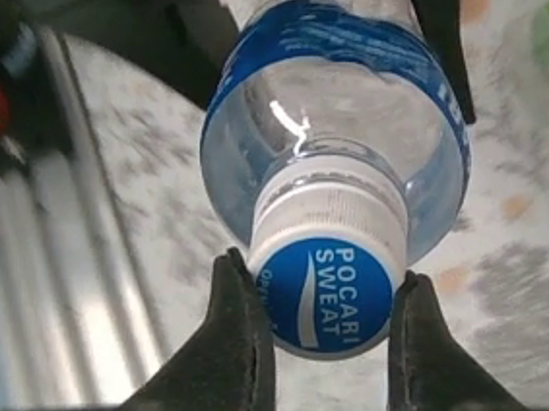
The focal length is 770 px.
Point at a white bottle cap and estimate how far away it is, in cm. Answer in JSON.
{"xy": [328, 258], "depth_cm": 12.9}
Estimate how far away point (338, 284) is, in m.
0.128
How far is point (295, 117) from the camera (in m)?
0.164
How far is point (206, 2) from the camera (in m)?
0.232
